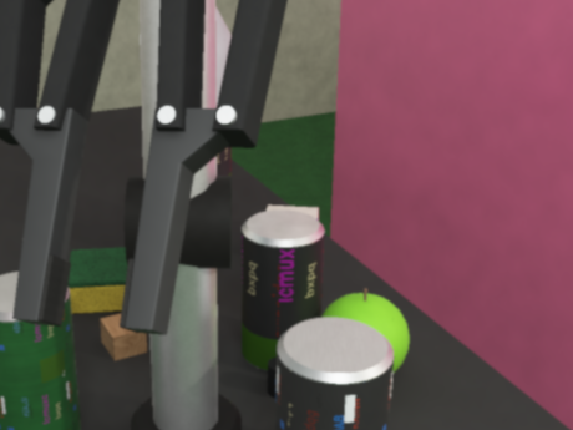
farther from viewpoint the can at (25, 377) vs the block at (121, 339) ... the block
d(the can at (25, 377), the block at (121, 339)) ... 15.3 centimeters
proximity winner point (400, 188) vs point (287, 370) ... point (287, 370)
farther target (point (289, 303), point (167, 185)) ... point (289, 303)
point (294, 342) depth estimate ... 55.0 centimeters
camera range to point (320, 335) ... 55.8 centimeters
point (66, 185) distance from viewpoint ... 21.4 centimeters
